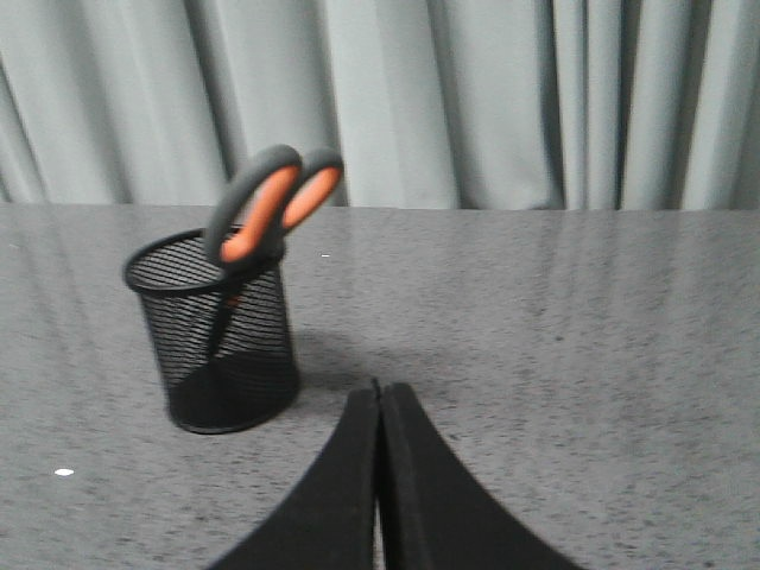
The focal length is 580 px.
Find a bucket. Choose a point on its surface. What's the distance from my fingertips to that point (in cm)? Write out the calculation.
Where the fingertips would meet: pixel (387, 430), depth ≈ 11.7 cm
Bucket: pixel (220, 339), depth ≈ 31.1 cm
Forward = object depth - fingertip depth = 31.1 - 11.7 = 19.4 cm
Right of the fingertips ≈ -8.8 cm
Down from the fingertips ≈ 0.4 cm
Distance = √(forward² + right² + down²) = √(19.4² + (-8.8)² + 0.4²) = 21.3 cm
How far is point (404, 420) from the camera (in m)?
0.095
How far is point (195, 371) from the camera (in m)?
0.319
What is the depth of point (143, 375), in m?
0.397
